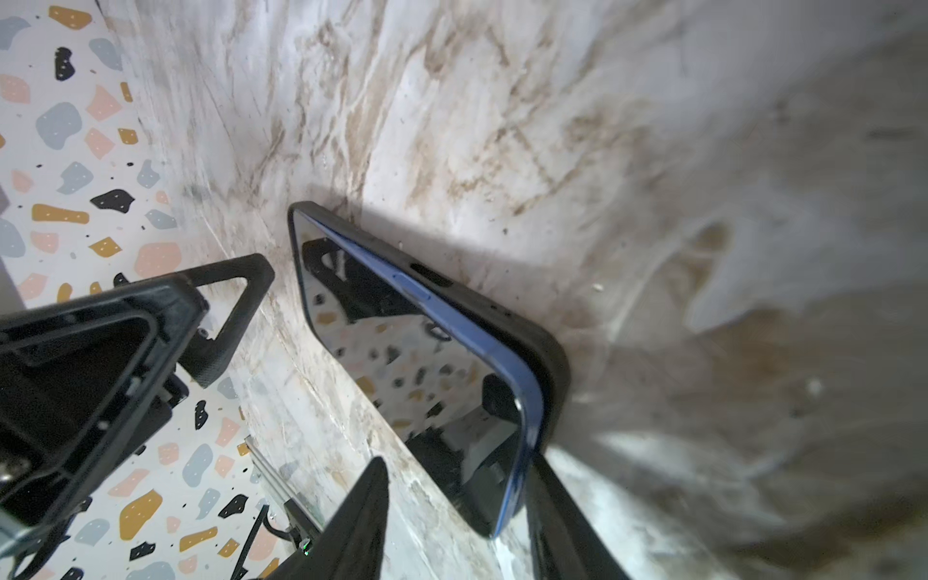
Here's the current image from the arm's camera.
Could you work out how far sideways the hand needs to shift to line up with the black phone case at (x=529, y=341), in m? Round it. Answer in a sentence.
The lateral offset of the black phone case at (x=529, y=341) from the gripper fingertips is 0.02 m to the right.
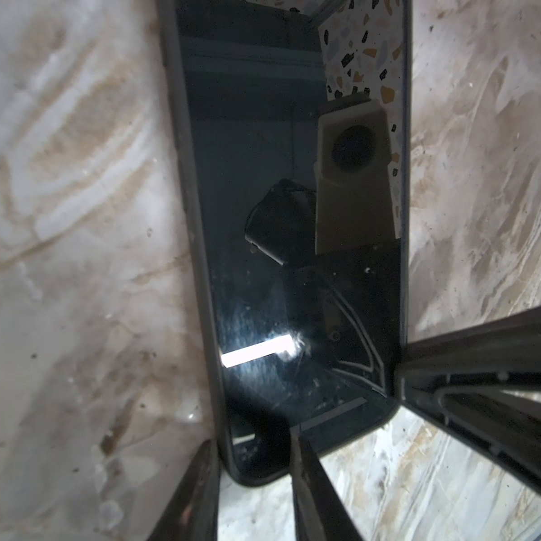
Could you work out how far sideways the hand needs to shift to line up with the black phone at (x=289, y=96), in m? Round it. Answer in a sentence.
The lateral offset of the black phone at (x=289, y=96) from the gripper fingertips is 0.01 m to the right.
